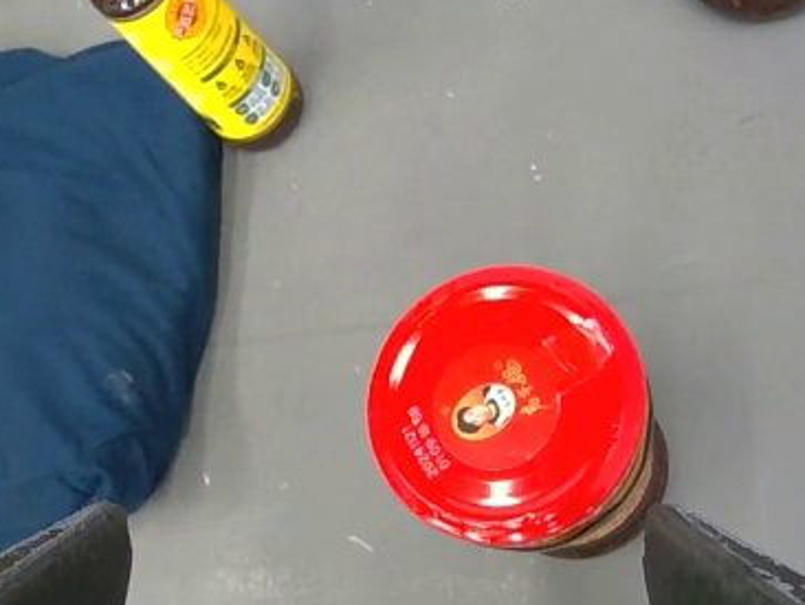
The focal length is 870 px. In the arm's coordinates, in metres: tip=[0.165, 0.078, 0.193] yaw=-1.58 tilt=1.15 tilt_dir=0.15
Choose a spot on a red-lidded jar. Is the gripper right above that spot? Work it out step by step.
Red-lidded jar: pixel (511, 425)
Spot straight below the gripper: (466, 548)
Gap right in the picture ≈ 0.013 m
Gap up in the picture ≈ 0.027 m
Picture right, in the arm's axes = (cos(yaw), sin(yaw)) = (cos(-1.58), sin(-1.58)) = (-0.009, -1.000)
Picture up, in the arm's axes = (-sin(yaw), cos(yaw)) = (1.000, -0.009)
Move = gap right * picture right + gap up * picture up = 0.013 * (-0.009, -1.000) + 0.027 * (1.000, -0.009) = (0.027, -0.013) m
New position = tip + move = (0.165, 0.078) + (0.027, -0.013) = (0.192, 0.065) m
Length of the move = sqrt(0.027^2 + (-0.013)^2) = 0.030 m
Lined up (within 0.02 m)? 0.030 >= 0.02, so no
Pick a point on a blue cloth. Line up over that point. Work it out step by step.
Blue cloth: pixel (51, 234)
Spot straight below the gripper: (466, 548)
Gap right in the picture ≈ -0.209 m
Gap up in the picture ≈ 0.151 m
Picture right, in the arm's axes = (cos(yaw), sin(yaw)) = (cos(-1.58), sin(-1.58)) = (-0.009, -1.000)
Picture up, in the arm's axes = (-sin(yaw), cos(yaw)) = (1.000, -0.009)
Move = gap right * picture right + gap up * picture up = -0.209 * (-0.009, -1.000) + 0.151 * (1.000, -0.009) = (0.153, 0.208) m
New position = tip + move = (0.165, 0.078) + (0.153, 0.208) = (0.318, 0.286) m
Length of the move = sqrt(0.153^2 + 0.208^2) = 0.258 m
Lined up before moving (within 0.02 m)? 0.258 >= 0.02, so no
